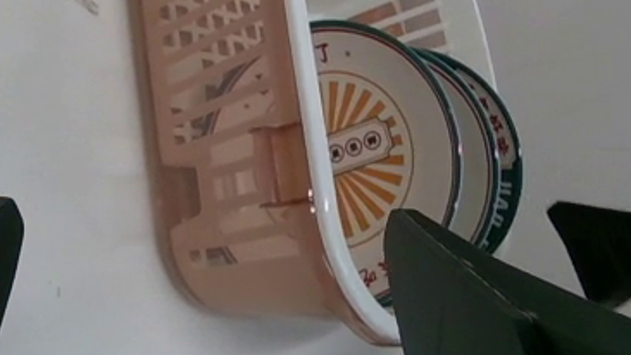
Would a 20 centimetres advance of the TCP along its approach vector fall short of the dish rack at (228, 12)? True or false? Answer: True
